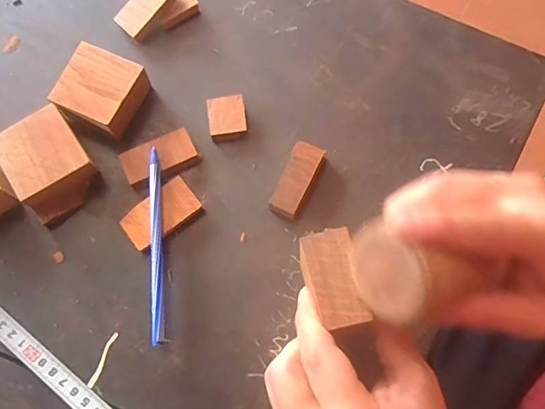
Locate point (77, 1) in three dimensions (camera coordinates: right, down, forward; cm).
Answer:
(-17.0, -17.7, 40.3)

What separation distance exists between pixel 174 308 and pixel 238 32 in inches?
9.00

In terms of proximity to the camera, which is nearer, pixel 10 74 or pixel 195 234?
pixel 195 234

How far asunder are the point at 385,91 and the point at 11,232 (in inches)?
11.86

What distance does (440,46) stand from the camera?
1.263ft

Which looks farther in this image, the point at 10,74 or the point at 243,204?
the point at 10,74

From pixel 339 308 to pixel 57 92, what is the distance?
0.25 metres

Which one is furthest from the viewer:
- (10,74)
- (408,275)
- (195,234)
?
(10,74)

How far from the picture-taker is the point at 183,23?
394 millimetres

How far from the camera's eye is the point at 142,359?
30.9cm

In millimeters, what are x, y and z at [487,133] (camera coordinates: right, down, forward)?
(161, -53, 361)

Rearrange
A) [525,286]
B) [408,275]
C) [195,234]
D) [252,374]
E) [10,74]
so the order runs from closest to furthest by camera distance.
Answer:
[408,275] < [525,286] < [252,374] < [195,234] < [10,74]

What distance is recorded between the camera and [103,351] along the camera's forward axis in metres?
0.31

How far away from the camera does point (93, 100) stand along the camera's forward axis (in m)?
0.34

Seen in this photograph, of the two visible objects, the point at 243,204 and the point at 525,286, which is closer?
the point at 525,286

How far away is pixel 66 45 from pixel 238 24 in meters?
0.15

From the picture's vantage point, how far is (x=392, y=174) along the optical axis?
35.0 cm

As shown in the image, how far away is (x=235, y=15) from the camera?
0.40m

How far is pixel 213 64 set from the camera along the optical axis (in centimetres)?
38.2

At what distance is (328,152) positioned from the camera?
0.35 meters

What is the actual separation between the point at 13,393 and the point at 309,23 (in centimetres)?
35.1

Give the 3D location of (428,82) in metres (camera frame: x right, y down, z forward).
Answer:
(0.122, -0.095, 0.374)

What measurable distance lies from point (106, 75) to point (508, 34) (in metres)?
1.49
